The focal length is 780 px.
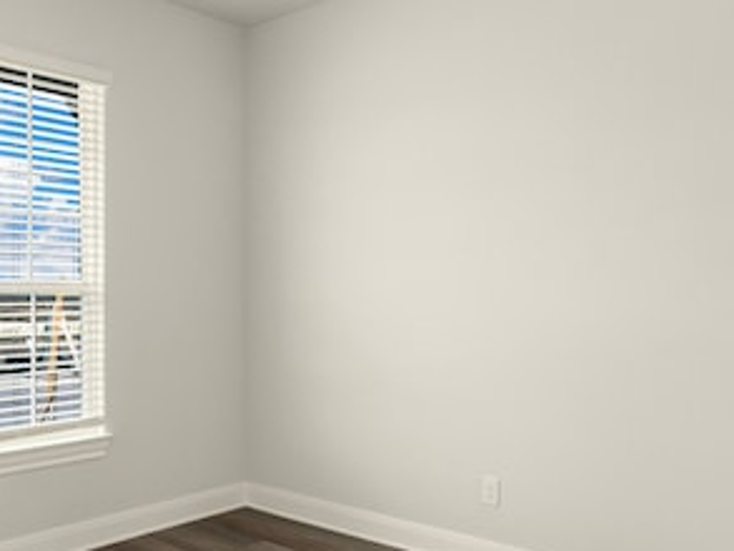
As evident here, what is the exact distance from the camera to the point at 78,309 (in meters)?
3.67

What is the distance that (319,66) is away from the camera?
164 inches

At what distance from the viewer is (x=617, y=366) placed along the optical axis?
315 centimetres

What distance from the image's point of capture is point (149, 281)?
3.94 m

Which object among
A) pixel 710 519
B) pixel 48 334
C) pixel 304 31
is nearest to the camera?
pixel 710 519

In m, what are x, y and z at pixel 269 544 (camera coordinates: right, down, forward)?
(-0.48, 1.31, 3.74)

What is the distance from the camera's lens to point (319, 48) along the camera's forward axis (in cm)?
417

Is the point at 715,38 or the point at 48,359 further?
the point at 48,359

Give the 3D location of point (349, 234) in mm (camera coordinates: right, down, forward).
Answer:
(-103, -209, 4023)

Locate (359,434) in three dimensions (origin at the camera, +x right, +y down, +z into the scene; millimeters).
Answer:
(-50, 811, 3956)

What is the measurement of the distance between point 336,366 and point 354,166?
40.9 inches

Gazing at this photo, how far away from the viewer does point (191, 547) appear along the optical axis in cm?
366

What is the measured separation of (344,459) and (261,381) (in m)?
0.70

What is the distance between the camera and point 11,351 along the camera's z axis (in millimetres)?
3362

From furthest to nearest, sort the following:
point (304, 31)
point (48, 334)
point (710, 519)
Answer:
point (304, 31)
point (48, 334)
point (710, 519)

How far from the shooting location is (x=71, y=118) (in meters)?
3.62

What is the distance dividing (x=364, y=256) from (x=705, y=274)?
159cm

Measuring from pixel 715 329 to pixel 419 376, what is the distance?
1.31m

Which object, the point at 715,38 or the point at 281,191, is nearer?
the point at 715,38

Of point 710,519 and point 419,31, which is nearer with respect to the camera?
point 710,519

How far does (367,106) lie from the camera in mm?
3971

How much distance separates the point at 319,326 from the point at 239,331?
1.90 ft

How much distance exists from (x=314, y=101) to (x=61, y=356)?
186 cm
